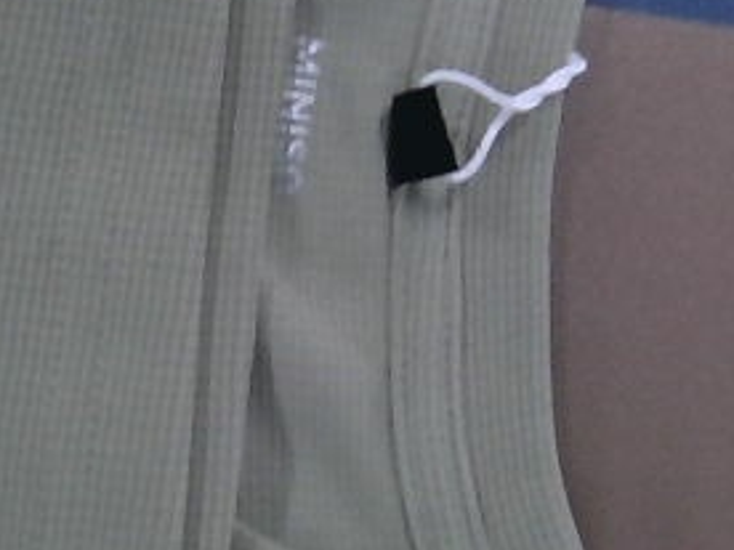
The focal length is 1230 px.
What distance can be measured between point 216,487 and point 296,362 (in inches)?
0.94

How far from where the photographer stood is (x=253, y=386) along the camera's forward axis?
7.81 inches

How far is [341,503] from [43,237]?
6.4 centimetres

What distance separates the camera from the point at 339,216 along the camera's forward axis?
202 mm

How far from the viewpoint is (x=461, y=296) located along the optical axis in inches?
8.00

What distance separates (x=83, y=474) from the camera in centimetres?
18.9

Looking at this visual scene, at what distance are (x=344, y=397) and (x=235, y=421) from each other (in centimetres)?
1.8

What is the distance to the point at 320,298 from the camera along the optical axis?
0.657 feet

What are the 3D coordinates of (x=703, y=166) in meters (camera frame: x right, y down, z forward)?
(0.056, -0.018, 0.212)

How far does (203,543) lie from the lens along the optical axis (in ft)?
0.630

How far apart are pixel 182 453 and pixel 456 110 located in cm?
7.1

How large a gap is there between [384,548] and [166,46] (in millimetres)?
88

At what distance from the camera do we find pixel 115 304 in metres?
0.193

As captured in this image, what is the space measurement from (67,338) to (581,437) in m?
0.085

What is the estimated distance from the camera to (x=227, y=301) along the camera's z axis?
19.6cm

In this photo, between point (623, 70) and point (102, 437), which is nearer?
point (102, 437)

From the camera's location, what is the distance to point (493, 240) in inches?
8.08

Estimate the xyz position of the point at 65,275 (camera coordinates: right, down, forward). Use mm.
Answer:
(-48, 0, 193)

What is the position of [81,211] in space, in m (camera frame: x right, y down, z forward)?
(-0.046, -0.010, 0.194)
